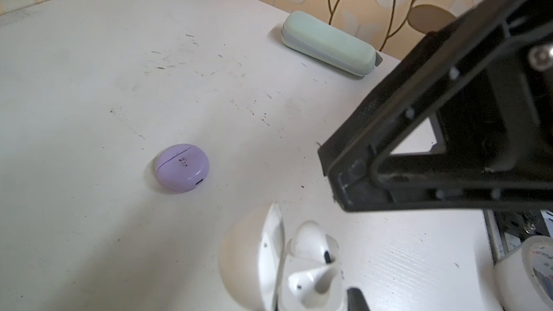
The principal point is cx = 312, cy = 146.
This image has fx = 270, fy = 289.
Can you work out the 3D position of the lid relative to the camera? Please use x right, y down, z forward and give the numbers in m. (-0.018, 0.032, 0.080)
